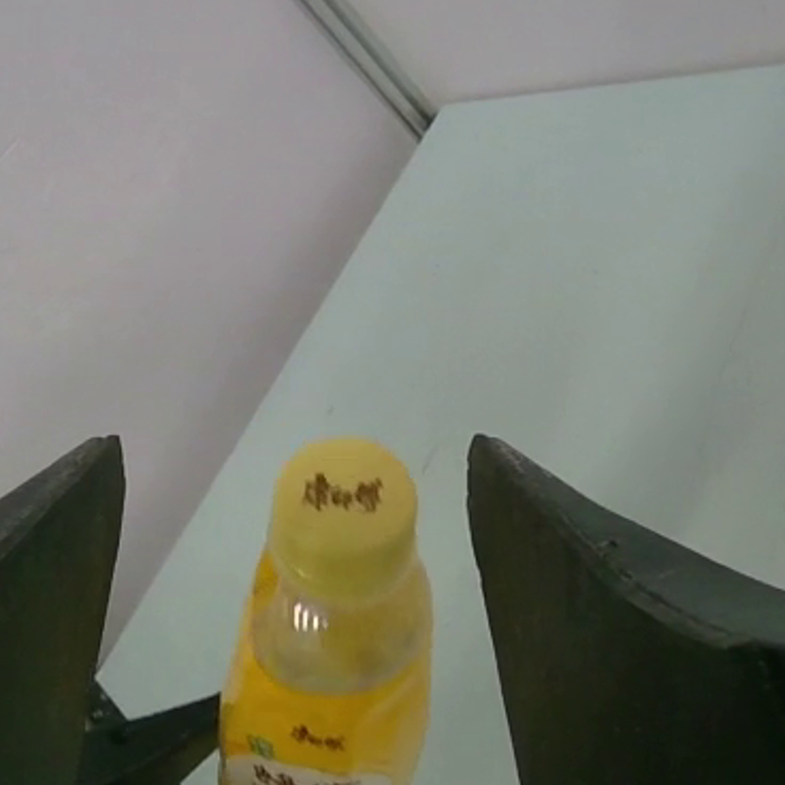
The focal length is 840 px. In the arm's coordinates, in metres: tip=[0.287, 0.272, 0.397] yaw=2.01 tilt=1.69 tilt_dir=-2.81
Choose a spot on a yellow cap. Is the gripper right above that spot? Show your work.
Yellow cap: pixel (344, 508)
Spot straight below the gripper: (385, 529)
Gap right in the picture ≈ -0.005 m
Gap up in the picture ≈ 0.005 m
Picture right, in the arm's axes = (cos(yaw), sin(yaw)) = (cos(2.01), sin(2.01)) = (-0.425, 0.905)
Picture up, in the arm's axes = (-sin(yaw), cos(yaw)) = (-0.905, -0.425)
Move = gap right × picture right + gap up × picture up = -0.005 × (-0.425, 0.905) + 0.005 × (-0.905, -0.425) = (-0.002, -0.007) m
Goal = tip + move = (0.287, 0.272) + (-0.002, -0.007) = (0.285, 0.265) m
Length of the move = √((-0.002)² + (-0.007)²) = 0.007 m
Lined up (within 0.02 m)? 0.007 < 0.02, so yes
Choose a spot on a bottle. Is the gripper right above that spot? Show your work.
Bottle: pixel (329, 677)
Spot straight below the gripper: (385, 529)
Gap right in the picture ≈ -0.038 m
Gap up in the picture ≈ -0.006 m
Picture right, in the arm's axes = (cos(yaw), sin(yaw)) = (cos(2.01), sin(2.01)) = (-0.425, 0.905)
Picture up, in the arm's axes = (-sin(yaw), cos(yaw)) = (-0.905, -0.425)
Move = gap right × picture right + gap up × picture up = -0.038 × (-0.425, 0.905) + (-0.006) × (-0.905, -0.425) = (0.022, -0.032) m
Goal = tip + move = (0.287, 0.272) + (0.022, -0.032) = (0.309, 0.240) m
Length of the move = √(0.022² + (-0.032)²) = 0.039 m
Lined up (within 0.02 m)? 0.039 ≥ 0.02, so no
